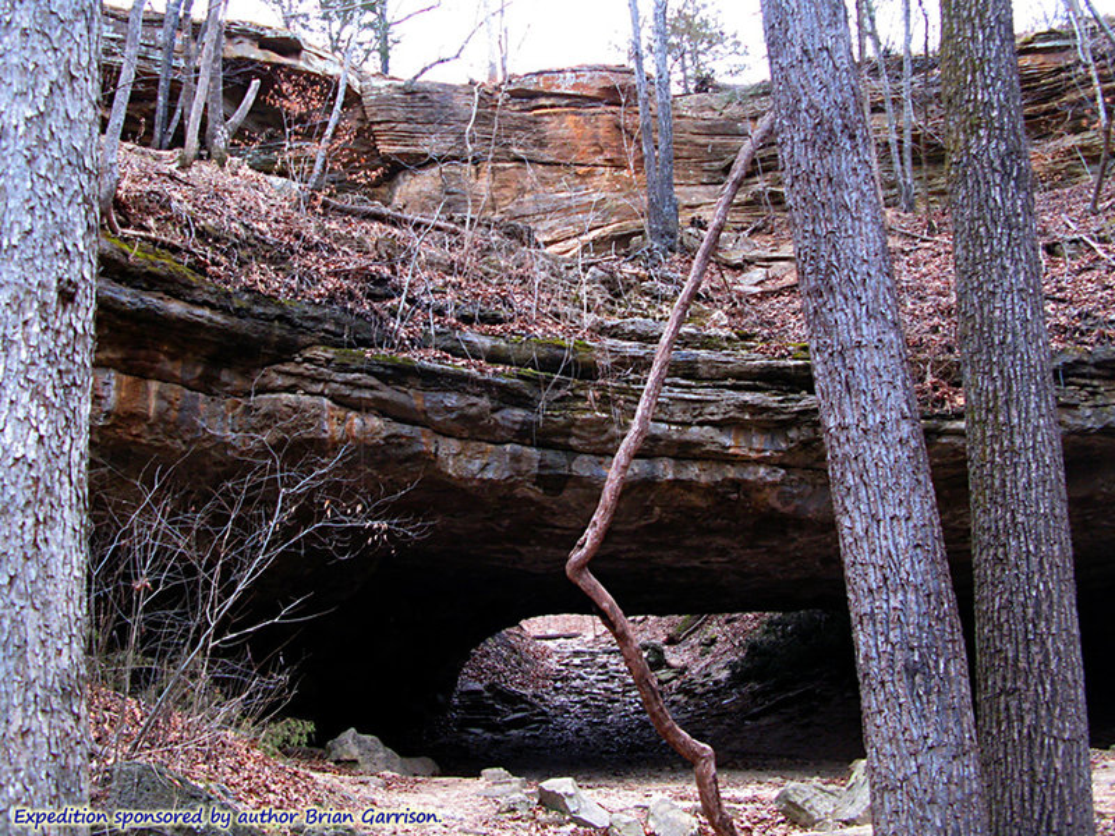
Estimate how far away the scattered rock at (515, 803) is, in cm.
629.5
